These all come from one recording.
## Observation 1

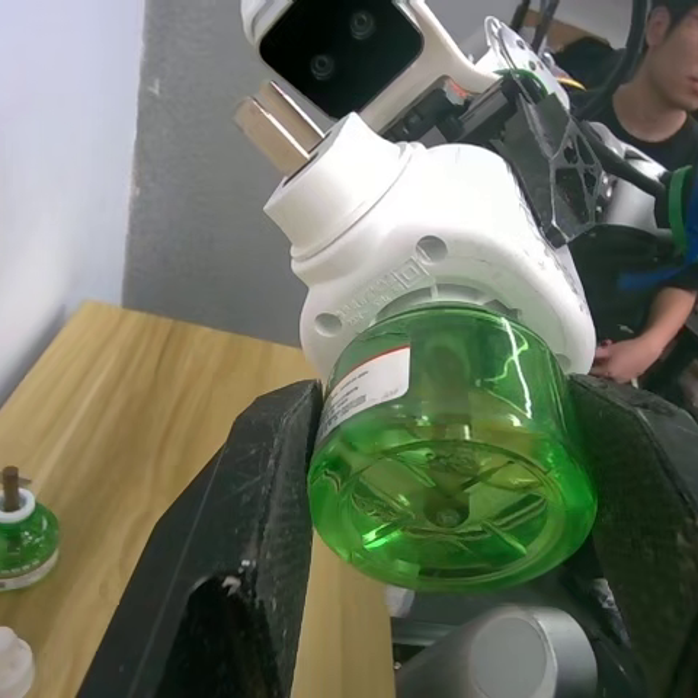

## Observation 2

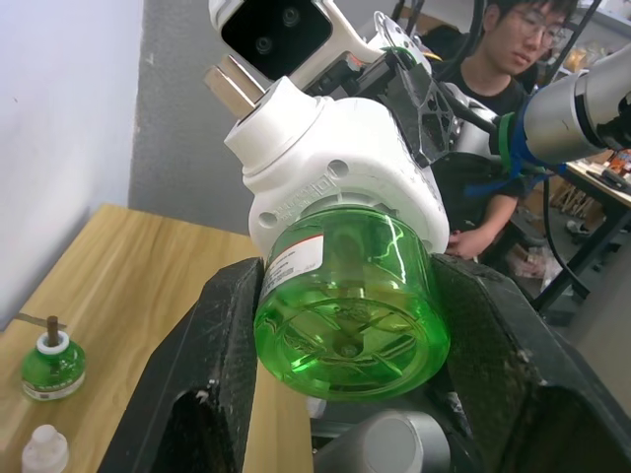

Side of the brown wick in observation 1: left.
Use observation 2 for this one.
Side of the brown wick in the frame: left.
